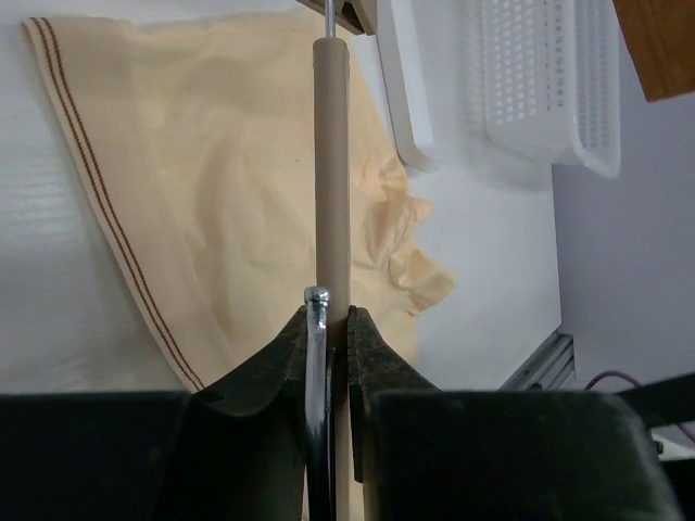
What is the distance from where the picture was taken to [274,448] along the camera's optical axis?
0.07 m

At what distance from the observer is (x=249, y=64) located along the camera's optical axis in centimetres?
24.6

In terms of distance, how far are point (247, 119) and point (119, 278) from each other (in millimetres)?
112

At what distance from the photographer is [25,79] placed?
16.6 centimetres

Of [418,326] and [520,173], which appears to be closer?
[418,326]

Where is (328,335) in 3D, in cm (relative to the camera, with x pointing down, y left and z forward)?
(2.1, 0.7, 12.7)

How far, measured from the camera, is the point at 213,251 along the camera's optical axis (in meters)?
0.23

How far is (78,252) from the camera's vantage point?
0.18m

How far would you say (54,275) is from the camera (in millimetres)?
173

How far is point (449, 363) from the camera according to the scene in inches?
16.80

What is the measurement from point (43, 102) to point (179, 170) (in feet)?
0.20

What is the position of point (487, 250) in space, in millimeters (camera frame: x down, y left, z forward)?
(-19, -161, 501)

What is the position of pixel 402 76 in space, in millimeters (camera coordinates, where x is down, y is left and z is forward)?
(-151, -41, 337)

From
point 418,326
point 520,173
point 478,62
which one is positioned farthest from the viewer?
point 520,173

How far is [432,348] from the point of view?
0.40 meters

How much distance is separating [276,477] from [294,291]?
0.20m

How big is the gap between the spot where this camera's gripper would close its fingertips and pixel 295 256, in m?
0.12

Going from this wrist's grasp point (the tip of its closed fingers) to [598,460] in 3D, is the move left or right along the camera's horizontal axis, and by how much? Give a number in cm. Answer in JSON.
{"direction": "right", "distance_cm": 2.4}

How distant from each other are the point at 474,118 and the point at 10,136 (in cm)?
43.2

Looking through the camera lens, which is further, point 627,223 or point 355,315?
point 627,223

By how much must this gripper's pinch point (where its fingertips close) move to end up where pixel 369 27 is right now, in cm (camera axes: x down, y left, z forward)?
(-10.6, -1.3, 0.9)

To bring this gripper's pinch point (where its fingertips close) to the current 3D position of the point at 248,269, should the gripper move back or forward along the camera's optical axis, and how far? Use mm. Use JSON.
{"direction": "forward", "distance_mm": 93}

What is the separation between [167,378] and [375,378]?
161 mm

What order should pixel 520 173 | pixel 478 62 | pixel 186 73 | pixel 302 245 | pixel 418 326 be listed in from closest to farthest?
pixel 186 73 → pixel 302 245 → pixel 418 326 → pixel 478 62 → pixel 520 173

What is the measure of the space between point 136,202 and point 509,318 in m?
0.48

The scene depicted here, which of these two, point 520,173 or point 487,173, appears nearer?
point 487,173

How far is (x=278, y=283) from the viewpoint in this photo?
258 mm
